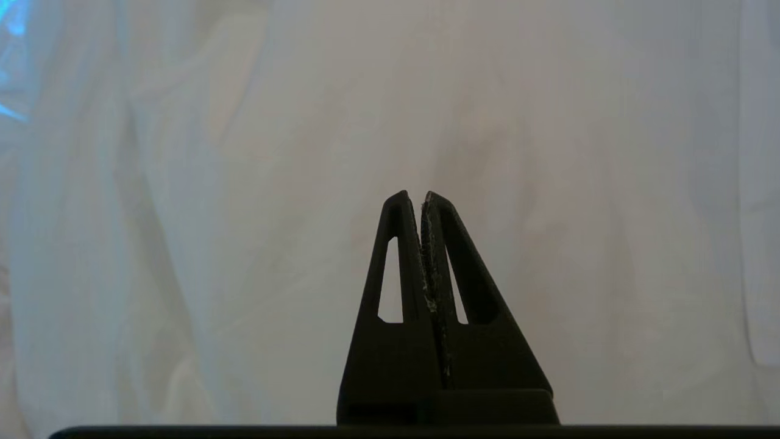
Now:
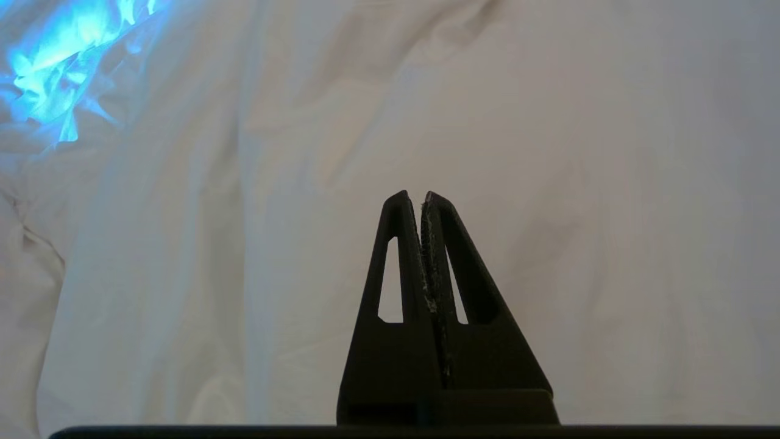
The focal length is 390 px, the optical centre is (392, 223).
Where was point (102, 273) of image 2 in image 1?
[48, 280]
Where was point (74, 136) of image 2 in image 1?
out of view
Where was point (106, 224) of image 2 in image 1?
[39, 230]
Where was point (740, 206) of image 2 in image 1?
[680, 79]
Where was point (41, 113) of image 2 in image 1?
out of view
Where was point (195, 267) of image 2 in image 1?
[131, 257]
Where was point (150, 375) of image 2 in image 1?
[120, 370]
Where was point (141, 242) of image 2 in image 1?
[75, 241]
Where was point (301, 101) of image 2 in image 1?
[191, 55]
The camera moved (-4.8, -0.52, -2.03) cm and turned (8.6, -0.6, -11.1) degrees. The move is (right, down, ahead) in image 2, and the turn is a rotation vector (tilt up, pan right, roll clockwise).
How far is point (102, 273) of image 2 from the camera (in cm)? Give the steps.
In image 1: (48, 280)
Lens distortion: small
Without the rotation = (48, 280) rotated by (-8.6, 0.6, 11.1) degrees = (38, 271)
Shift in x = 38 - 102 = -64 px
Pixels from centre = 38 - 392 = -354 px
Depth = (focal length × move right - pixels from centre × move ahead) / shift = (390 × (-4.8) - (-354) × (-2.03)) / (-64) = (-1872 - 718.62) / (-64) = -2590.62 / (-64) = 40.5 cm
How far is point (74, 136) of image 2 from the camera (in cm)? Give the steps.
In image 1: out of view, so can't triangulate
Depth ≈ 52.2 cm
